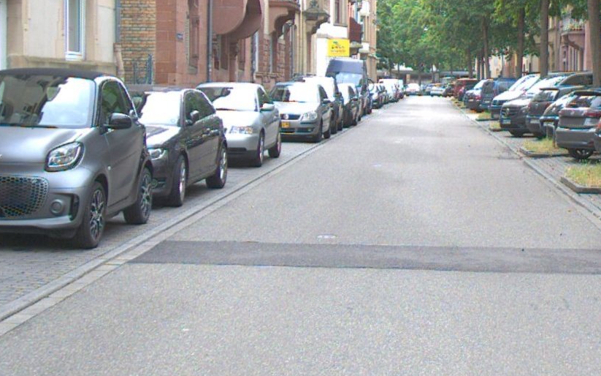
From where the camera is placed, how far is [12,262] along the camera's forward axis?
10229 mm

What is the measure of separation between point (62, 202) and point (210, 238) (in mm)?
1650

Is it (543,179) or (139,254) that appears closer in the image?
(139,254)

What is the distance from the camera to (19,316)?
7946 millimetres

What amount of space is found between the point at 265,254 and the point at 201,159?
506cm

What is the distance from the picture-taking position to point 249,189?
17.2m

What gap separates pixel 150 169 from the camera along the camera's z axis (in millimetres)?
13109

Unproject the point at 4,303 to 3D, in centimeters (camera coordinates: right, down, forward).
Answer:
(-201, 74, 845)

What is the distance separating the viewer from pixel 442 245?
11339mm

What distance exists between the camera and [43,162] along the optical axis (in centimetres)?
1063

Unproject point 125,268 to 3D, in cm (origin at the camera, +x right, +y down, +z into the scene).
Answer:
(-140, 61, 986)

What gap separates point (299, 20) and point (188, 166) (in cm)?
4150

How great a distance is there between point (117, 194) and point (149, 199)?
136 cm

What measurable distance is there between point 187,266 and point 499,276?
101 inches

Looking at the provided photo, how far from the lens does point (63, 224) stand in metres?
10.6

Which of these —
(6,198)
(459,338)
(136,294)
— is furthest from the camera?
(6,198)

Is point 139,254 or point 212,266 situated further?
point 139,254

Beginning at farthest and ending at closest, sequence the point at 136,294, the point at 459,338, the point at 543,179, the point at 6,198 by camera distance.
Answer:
the point at 543,179
the point at 6,198
the point at 136,294
the point at 459,338

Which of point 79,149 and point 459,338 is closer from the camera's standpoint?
point 459,338

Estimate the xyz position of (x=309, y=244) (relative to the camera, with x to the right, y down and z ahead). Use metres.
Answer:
(0.10, 0.50, 11.26)

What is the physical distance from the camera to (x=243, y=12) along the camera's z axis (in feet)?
109

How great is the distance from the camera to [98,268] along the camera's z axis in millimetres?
9923

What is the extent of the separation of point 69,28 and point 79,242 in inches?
455
